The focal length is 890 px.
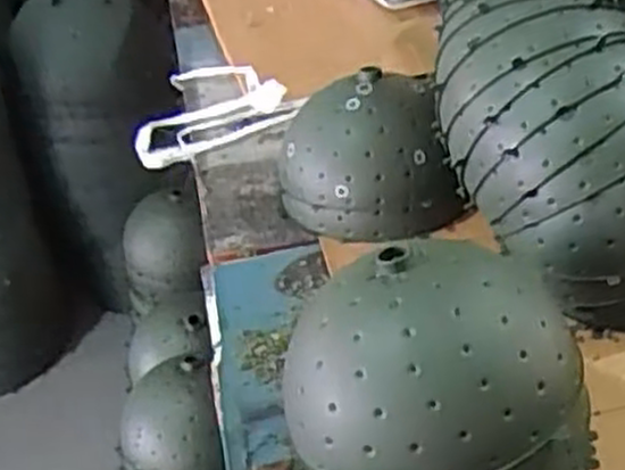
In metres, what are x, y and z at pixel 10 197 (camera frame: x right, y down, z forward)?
(-0.614, -0.076, 1.858)

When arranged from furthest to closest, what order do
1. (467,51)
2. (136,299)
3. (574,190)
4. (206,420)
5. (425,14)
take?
(136,299) > (425,14) > (206,420) > (467,51) > (574,190)

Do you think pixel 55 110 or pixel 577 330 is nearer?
pixel 577 330

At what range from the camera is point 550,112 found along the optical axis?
71.2cm

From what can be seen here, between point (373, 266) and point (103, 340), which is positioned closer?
point (373, 266)

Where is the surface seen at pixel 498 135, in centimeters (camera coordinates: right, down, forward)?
(15.7, -8.4, 74.3)

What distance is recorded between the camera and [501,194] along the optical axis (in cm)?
75.4

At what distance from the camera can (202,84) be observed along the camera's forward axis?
1289mm

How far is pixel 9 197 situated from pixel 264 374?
1232mm

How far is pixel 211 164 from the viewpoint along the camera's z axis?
43.22 inches

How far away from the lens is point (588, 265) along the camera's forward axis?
71.7cm

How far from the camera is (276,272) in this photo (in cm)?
88.6

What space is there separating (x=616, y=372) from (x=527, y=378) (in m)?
0.221

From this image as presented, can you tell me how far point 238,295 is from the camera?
0.859 meters

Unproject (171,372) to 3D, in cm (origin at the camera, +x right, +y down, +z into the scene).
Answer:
(-19.0, 18.6, 120.6)

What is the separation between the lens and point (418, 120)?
0.885m

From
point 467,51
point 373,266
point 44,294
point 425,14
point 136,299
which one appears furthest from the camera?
point 44,294

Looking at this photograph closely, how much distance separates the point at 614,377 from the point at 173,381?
0.641 meters

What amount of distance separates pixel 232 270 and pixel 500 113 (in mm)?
321

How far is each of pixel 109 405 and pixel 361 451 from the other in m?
1.468

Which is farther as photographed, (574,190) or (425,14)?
(425,14)

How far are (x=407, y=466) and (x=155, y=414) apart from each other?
0.713m

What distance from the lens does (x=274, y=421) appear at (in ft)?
2.389
